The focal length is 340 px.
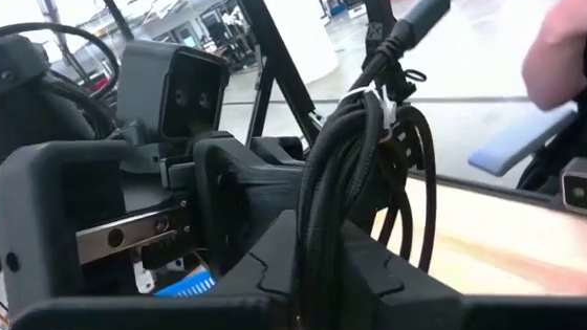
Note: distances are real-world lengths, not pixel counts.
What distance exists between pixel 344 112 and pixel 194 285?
0.44m

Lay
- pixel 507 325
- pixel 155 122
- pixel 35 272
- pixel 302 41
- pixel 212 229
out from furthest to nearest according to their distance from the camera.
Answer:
pixel 302 41 > pixel 155 122 > pixel 212 229 > pixel 35 272 > pixel 507 325

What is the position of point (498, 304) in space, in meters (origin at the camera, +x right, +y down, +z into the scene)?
(0.021, 0.014, 0.035)

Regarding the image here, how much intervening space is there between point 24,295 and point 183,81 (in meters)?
0.12

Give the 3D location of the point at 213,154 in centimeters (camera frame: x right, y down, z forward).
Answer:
(-3.2, -0.4, 13.6)

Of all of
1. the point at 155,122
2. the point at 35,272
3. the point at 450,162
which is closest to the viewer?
the point at 35,272

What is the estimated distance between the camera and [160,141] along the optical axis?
16.6 cm

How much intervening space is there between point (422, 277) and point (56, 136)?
180 millimetres

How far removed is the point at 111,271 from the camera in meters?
0.10

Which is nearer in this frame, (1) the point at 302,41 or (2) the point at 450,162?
(2) the point at 450,162

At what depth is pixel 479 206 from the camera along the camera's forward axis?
0.41 metres

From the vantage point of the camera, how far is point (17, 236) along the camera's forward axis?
8.5 centimetres

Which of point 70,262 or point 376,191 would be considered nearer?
point 70,262

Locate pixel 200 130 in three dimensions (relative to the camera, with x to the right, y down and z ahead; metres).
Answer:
(-0.051, -0.019, 0.185)

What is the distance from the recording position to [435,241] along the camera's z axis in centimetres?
39.9

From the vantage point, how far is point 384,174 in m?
0.13

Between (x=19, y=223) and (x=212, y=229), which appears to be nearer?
(x=19, y=223)

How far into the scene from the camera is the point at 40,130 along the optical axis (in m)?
0.16

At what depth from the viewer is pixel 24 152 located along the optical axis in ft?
0.28

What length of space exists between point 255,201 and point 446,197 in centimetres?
37.8

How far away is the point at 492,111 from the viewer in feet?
6.96

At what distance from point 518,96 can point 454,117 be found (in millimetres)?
369

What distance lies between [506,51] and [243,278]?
3.28 metres
